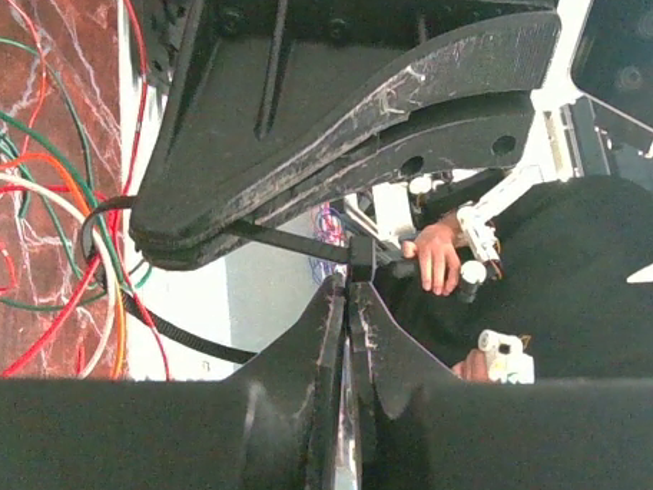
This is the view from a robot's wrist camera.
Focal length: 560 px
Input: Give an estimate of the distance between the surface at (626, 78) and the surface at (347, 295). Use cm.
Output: approx. 11.8 cm
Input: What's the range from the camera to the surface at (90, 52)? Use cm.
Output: approx. 34.6 cm
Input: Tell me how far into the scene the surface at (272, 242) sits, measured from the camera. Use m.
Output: approx. 0.136 m
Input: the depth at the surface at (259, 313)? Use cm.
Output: approx. 52.9 cm
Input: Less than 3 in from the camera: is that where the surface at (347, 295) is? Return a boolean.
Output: false
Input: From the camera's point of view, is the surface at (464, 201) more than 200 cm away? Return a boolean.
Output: false
